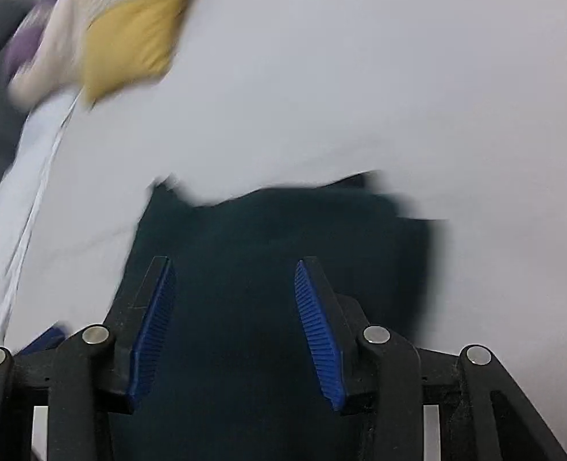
In this image, the depth of the spot at (334,329) is roughly 9 centimetres.
The camera's distance to the spot at (362,348) comes out to 8 centimetres.
The spot at (58,373) and the spot at (362,348) sit about 7 centimetres from each other.
From the lens, the spot at (148,315) is about 9 centimetres away.
The depth of the spot at (58,361) is 6 centimetres.
The depth at the spot at (135,374) is 7 centimetres.
